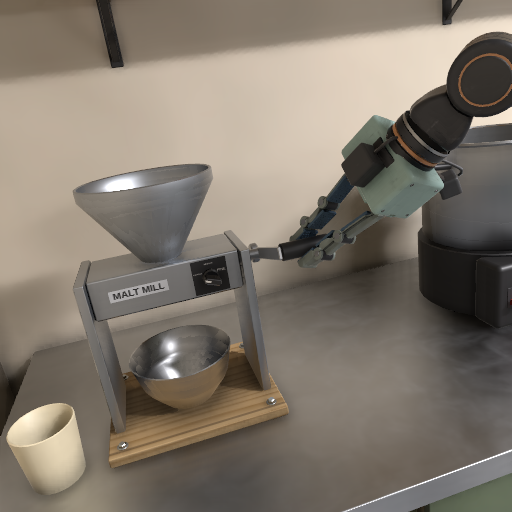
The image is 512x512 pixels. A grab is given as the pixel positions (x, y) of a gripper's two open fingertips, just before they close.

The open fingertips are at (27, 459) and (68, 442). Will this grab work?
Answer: No

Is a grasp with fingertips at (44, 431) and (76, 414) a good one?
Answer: No

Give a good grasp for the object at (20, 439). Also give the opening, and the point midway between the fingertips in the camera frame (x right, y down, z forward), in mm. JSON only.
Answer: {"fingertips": [[12, 467], [85, 433]], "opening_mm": 90, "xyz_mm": [-268, 253, 587]}

